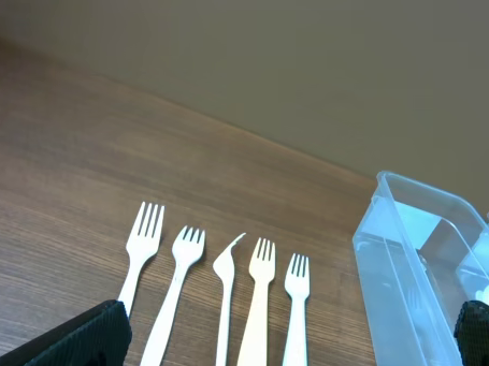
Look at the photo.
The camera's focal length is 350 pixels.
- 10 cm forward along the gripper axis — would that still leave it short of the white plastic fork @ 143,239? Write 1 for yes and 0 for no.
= 1
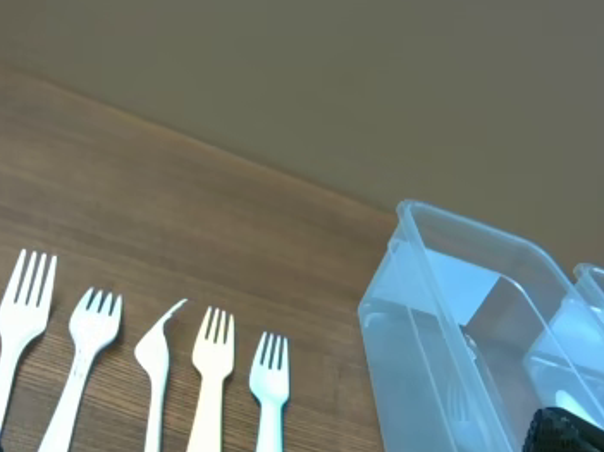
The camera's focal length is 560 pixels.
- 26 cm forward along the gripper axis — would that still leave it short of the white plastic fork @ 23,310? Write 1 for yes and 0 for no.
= 0
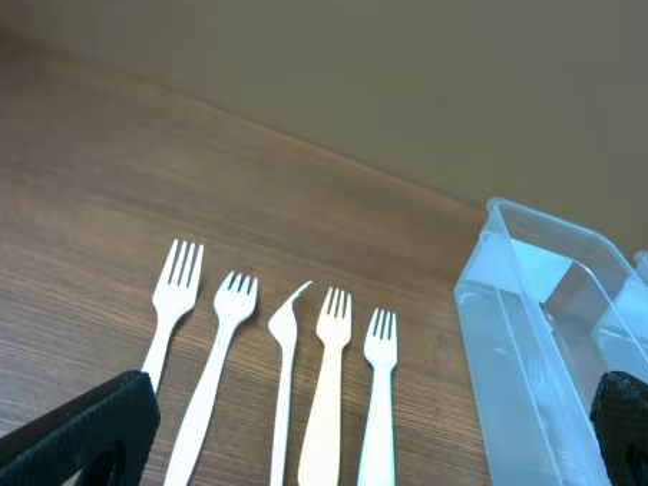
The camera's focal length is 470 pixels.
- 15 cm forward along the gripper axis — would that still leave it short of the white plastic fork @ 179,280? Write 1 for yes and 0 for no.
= 1
